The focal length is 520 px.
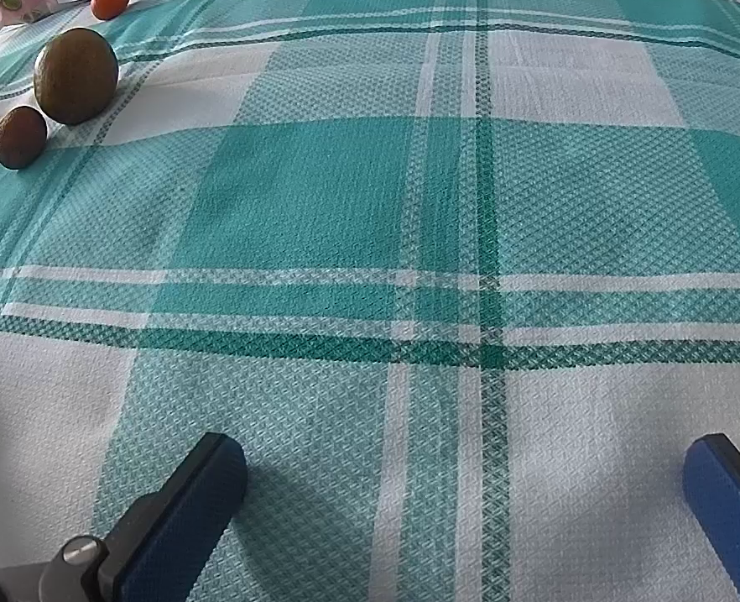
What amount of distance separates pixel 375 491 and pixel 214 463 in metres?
0.035

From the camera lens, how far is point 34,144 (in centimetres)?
20.5

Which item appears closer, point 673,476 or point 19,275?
point 673,476

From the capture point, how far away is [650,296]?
12.2cm

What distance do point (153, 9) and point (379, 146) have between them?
0.870 ft

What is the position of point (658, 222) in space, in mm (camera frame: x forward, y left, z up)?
(135, -85, 24)

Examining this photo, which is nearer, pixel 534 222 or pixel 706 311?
pixel 706 311

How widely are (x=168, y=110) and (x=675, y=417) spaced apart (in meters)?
0.227

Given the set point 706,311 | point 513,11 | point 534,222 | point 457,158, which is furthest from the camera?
point 513,11

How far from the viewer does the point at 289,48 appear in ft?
0.747

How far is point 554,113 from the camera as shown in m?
0.173

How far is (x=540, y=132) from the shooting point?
167 millimetres

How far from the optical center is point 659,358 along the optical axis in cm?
11.1

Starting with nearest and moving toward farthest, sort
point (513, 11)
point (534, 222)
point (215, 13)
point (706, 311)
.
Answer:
1. point (706, 311)
2. point (534, 222)
3. point (513, 11)
4. point (215, 13)

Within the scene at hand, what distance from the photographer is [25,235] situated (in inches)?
7.08

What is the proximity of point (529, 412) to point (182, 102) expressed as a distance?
0.645 feet

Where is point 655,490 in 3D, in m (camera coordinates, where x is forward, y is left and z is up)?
(0.094, -0.060, -0.042)

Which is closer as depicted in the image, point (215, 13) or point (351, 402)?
point (351, 402)

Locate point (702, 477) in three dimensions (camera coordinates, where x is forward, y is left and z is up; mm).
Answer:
(85, -66, -37)

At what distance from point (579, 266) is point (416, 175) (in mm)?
60

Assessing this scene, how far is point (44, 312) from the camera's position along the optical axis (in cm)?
15.2

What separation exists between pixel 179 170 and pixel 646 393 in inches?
6.71

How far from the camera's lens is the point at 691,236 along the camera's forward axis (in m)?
0.130
